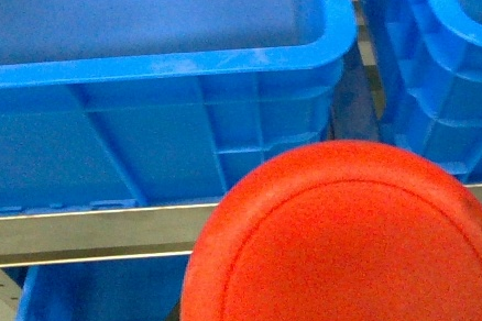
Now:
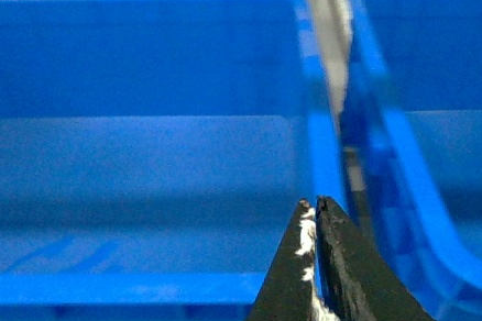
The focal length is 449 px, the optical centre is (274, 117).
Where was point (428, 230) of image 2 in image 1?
[432, 6]
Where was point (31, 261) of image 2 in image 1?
hidden
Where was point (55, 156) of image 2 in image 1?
[53, 15]
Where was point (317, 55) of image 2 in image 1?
out of view
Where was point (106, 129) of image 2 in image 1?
out of view
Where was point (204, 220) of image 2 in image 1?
hidden
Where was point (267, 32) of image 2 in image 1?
out of view
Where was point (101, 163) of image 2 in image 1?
[100, 18]
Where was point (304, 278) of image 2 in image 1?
on the gripper
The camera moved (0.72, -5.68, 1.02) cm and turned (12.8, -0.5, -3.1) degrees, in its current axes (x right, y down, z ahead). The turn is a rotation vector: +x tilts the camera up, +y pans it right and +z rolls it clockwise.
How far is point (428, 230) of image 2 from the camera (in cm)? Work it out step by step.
In image 1: (432, 6)
Lens distortion: small
Without the rotation = (432, 6) rotated by (-12.8, 0.5, 3.1) degrees = (435, 117)
Disparity in y = 117 - 230 = -113 px
Pixels from centre = 117 - 117 = 0 px
Depth = (focal length × move down - pixels from centre × move ahead) / disparity = (449 × (-5.68) - 0 × 1.02) / (-113) = (-2550.32 - 0) / (-113) = -2550.32 / (-113) = 22.6 cm
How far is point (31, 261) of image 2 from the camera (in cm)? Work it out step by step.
In image 1: hidden, so can't triangulate
Depth by eye ≈ 39.7 cm
